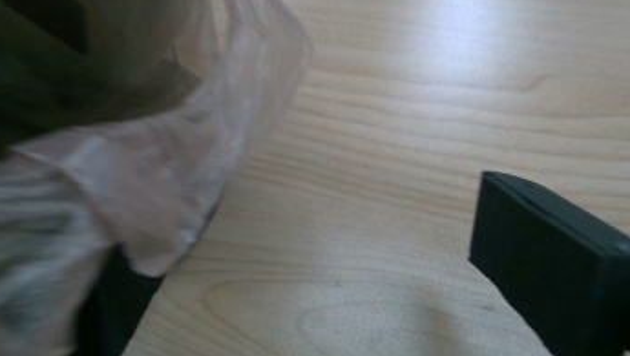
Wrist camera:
From where this photo was taken, how far away is pixel 621,72? Answer in centimetres.
17.9
Say which is nearer to the lens: pixel 262,174 or pixel 409,335.
pixel 409,335
how far past pixel 448,240 is pixel 616,137, depth-wise
Answer in centimetres.
2.5
